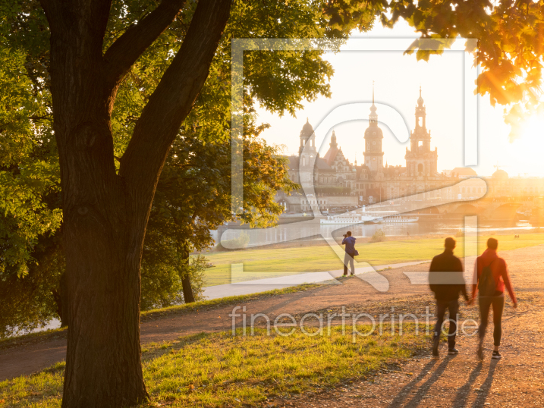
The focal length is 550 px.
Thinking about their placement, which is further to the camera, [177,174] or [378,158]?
[378,158]

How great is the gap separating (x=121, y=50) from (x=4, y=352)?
10.9m

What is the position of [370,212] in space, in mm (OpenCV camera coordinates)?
(6017, 534, 33217)

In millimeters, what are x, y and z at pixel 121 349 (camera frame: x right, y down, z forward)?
(-1794, 1778, 7163)

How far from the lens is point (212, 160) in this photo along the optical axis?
21.2 m

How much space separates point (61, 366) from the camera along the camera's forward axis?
468 inches

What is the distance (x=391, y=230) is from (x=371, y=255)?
108ft

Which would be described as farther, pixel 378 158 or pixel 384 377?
pixel 378 158

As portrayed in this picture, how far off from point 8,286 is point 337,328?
1489 centimetres

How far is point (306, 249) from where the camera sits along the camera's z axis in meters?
65.9

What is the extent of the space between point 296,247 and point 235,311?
5461 centimetres

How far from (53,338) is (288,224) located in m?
53.6

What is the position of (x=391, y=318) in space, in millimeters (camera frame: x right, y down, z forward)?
(2994, 2866, 13601)

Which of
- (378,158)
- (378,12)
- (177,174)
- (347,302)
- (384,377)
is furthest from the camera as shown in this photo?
(378,158)

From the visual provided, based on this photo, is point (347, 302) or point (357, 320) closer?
point (357, 320)

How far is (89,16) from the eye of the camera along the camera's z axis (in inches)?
272

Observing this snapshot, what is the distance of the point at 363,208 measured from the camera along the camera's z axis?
33.2 m

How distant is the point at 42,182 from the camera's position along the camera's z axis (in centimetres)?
1382

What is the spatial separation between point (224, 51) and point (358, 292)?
1198cm

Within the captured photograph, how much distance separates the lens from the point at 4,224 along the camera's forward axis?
14406mm

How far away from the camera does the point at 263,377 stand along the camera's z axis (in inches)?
340

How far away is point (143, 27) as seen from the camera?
7294mm

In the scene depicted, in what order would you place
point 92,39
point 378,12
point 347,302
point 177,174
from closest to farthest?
point 378,12 < point 92,39 < point 347,302 < point 177,174
